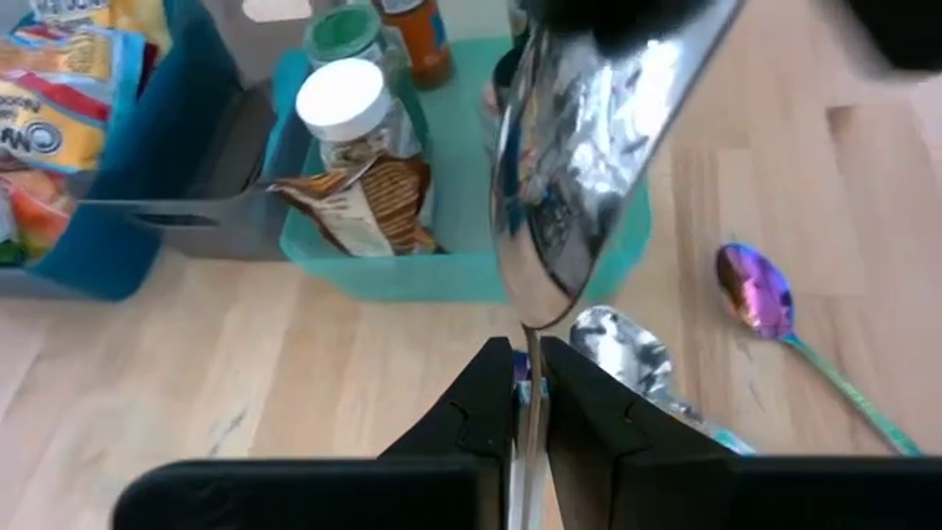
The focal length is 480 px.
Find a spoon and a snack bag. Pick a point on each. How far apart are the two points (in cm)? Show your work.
Spoon: at (754, 284), depth ≈ 23.5 cm
Snack bag: at (53, 119), depth ≈ 31.6 cm
Gap in the image plane ≈ 43.4 cm
Depth gap = 31.6 − 23.5 = 8.1 cm
Distance = √(gap in the image plane² + depth gap²) = √(43.4² + 8.1²) = 44.1 cm
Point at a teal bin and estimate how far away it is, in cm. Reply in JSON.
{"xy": [457, 277], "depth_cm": 24.5}
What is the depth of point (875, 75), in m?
0.30
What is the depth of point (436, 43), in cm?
33.8
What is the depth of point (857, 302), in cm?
24.2
